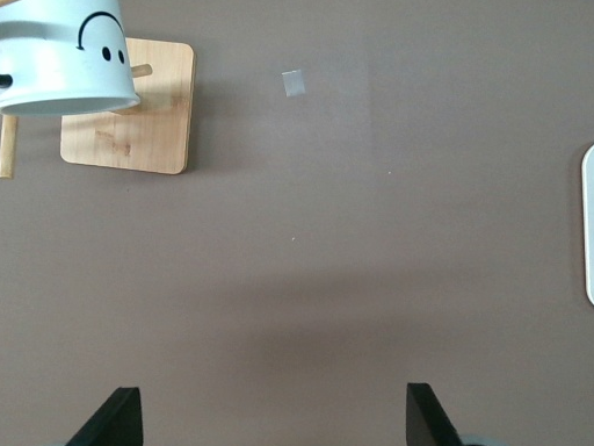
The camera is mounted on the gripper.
<question>Tell me the distance between the cup at (52, 34) and the small grey square at (294, 84). (Unit: mm) No need to be exact.</question>
<answer>roughly 314 mm</answer>
<question>If you stretched a string from the spot at pixel (475, 394) straight to the spot at pixel (46, 308), how long would it be (mm)? No need to be exact.</question>
<answer>roughly 580 mm</answer>
<question>Taking 500 mm as the threshold, is the cup at (52, 34) beyond it from the camera?</question>
<answer>no</answer>
<question>Say the depth of the spot at pixel (574, 129). (Unit: mm) No need to be exact.</question>
<answer>roughly 538 mm</answer>
<question>what is distance between the spot at pixel (495, 309) and the spot at pixel (574, 129)
(Unit: mm) No need to be exact.</question>
<answer>roughly 241 mm</answer>
<question>Give me the depth of the spot at pixel (110, 362). (Unit: mm) No need to be exact.</question>
<answer>roughly 607 mm</answer>
<question>For the log: distance between the spot at pixel (37, 390) and the spot at pixel (165, 331) (mm)? No need to be exact.</question>
<answer>roughly 203 mm</answer>
